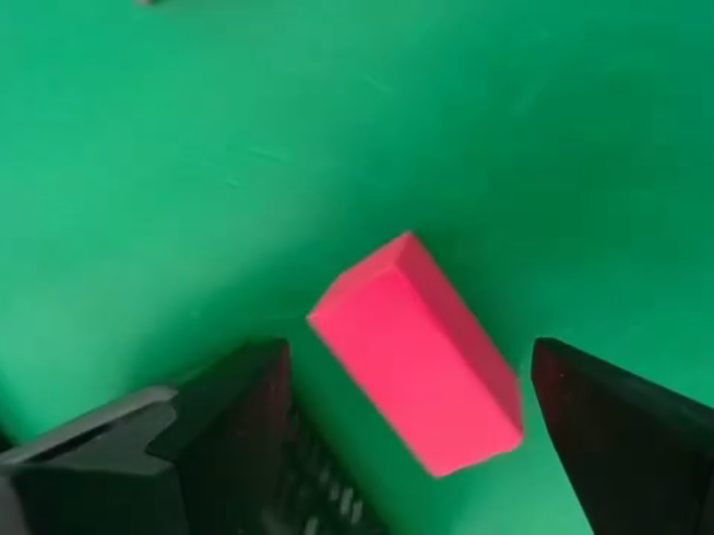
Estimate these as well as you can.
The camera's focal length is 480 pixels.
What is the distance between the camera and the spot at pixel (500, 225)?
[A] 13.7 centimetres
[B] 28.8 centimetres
[A]
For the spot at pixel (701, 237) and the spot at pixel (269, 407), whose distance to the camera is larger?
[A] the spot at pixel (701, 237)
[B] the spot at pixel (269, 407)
[A]
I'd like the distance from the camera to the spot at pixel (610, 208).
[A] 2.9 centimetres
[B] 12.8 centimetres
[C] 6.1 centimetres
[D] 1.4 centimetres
[B]
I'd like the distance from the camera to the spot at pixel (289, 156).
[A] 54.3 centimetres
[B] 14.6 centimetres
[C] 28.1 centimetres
[B]
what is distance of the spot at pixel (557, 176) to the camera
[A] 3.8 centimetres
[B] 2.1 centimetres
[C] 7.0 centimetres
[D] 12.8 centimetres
[D]
